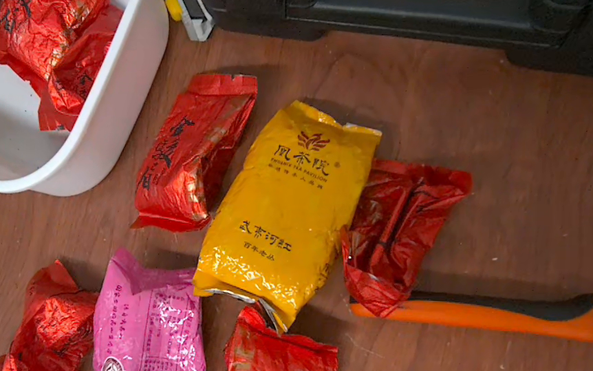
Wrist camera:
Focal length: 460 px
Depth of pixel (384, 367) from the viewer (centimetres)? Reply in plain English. Pixel (384, 367) appears at a camera distance of 24.1 cm.
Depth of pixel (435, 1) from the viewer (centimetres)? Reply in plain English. Pixel (435, 1) appears at a camera distance of 23.6 cm.
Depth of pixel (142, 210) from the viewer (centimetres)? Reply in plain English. Pixel (142, 210) appears at a camera distance of 26.1 cm.
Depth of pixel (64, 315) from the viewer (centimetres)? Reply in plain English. Pixel (64, 315) appears at a camera distance of 23.8 cm.
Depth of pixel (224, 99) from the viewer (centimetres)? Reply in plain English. Pixel (224, 99) appears at a camera distance of 26.2 cm.
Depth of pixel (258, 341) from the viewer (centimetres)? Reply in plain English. Pixel (258, 341) appears at a camera distance of 22.5 cm.
